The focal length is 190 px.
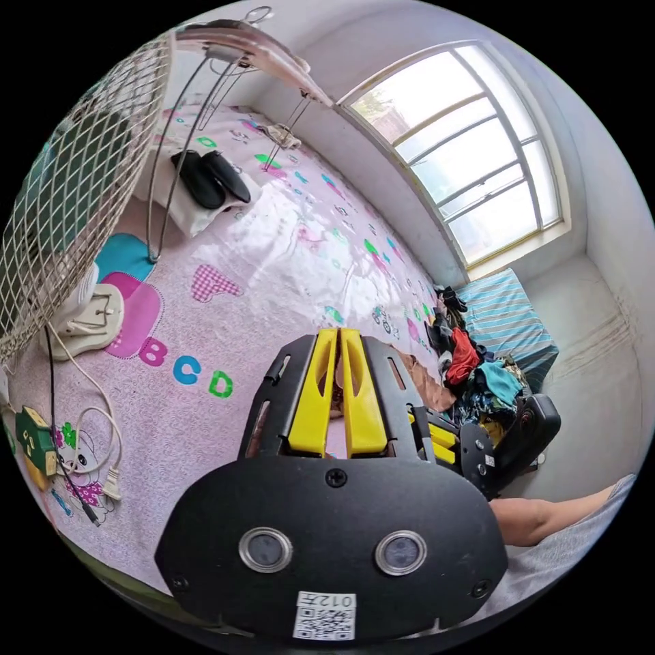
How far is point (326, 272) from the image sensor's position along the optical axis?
1.896ft

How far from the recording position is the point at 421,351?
0.92 m

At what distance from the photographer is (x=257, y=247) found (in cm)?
42.1

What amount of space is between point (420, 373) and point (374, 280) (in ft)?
1.53

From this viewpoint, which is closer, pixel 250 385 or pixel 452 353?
pixel 250 385

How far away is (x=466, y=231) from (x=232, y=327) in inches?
100.63

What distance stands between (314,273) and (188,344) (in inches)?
14.96

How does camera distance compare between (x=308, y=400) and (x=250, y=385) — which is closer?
(x=308, y=400)

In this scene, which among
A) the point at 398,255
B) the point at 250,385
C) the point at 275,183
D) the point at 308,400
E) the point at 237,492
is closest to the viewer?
the point at 237,492

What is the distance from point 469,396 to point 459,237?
1.85m

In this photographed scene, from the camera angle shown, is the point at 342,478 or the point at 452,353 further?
the point at 452,353

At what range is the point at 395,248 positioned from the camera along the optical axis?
1.37 meters

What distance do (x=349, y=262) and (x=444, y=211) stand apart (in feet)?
5.84

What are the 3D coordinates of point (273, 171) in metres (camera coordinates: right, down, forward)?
(-0.229, -0.671, 0.614)

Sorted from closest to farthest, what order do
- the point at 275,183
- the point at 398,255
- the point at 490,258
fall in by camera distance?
the point at 275,183
the point at 398,255
the point at 490,258

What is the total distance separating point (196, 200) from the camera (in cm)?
25.2

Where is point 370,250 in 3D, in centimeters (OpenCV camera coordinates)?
(22.5, -43.7, 95.1)

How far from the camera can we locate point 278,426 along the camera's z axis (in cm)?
6.6

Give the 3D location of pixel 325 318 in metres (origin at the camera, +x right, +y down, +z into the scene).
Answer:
(-0.007, -0.036, 0.493)

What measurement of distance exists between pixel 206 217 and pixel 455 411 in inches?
58.91

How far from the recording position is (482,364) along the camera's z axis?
1.09 meters

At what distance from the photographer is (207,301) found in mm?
297

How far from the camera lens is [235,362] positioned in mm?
295
